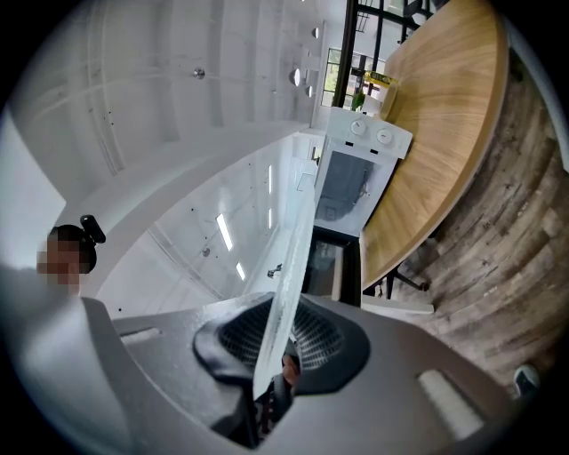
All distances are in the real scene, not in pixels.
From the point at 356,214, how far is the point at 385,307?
1.617 feet

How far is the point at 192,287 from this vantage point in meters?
2.790

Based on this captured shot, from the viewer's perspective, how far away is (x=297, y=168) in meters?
5.213

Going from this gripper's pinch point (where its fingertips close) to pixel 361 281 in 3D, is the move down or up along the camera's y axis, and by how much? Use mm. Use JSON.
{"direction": "down", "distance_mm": 123}

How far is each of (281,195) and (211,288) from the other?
4.640m

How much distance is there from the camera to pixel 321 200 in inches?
27.70

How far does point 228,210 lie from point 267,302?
4085mm

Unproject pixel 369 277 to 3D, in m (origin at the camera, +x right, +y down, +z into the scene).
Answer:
(0.263, 0.164, 0.365)

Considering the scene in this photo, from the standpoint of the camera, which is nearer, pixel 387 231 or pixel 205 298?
pixel 387 231

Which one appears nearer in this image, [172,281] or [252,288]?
[172,281]

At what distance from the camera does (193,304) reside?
9.267 ft

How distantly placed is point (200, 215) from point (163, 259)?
4.281 feet

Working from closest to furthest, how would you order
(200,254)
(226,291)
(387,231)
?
(387,231)
(200,254)
(226,291)

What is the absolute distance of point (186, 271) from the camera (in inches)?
102.00

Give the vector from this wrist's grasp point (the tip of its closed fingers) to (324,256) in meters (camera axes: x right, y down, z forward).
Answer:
(0.143, 0.054, 0.339)

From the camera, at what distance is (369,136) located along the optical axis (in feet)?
0.910

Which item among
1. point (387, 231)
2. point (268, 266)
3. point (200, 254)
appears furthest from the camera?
point (268, 266)

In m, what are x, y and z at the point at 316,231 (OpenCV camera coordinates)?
(0.122, 0.024, 0.509)

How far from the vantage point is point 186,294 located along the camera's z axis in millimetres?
2598

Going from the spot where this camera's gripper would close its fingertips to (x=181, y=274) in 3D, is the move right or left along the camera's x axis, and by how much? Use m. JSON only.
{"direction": "left", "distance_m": 2.295}

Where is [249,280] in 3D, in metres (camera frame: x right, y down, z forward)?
(-1.514, 2.319, 5.310)

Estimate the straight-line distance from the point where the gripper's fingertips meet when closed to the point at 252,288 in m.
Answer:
5.767

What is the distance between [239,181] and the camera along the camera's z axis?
3.983m

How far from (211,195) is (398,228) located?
360.8 centimetres

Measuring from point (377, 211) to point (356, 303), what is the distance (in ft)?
1.042

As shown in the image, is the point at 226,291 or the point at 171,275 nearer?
the point at 171,275

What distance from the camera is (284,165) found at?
5.311 meters
